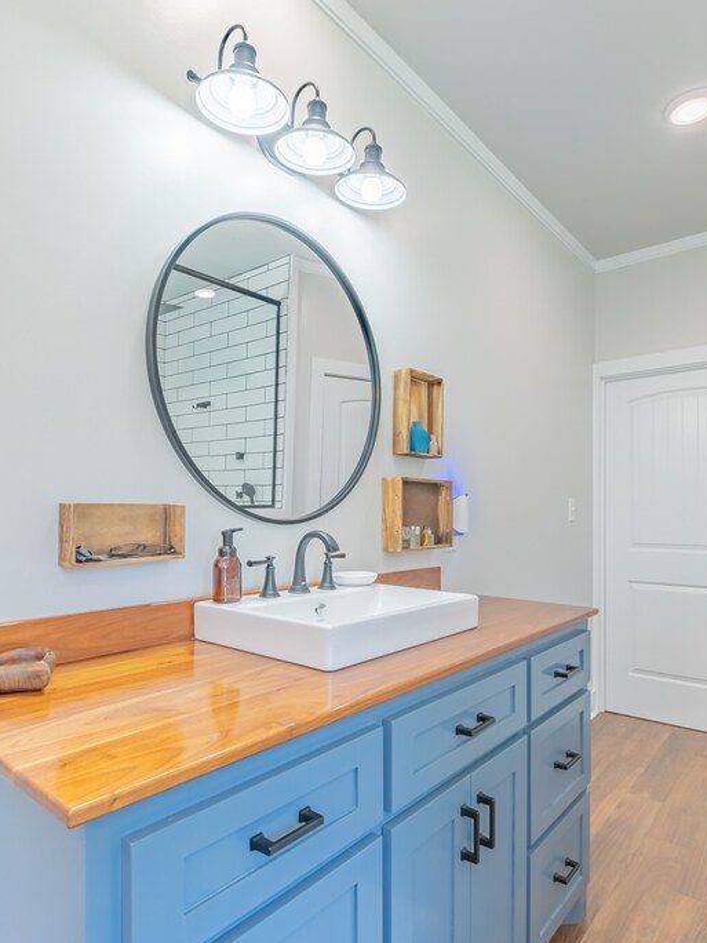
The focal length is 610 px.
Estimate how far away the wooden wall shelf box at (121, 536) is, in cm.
121.2
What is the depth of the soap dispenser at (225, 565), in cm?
137.5
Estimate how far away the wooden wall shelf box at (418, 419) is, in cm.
200.8
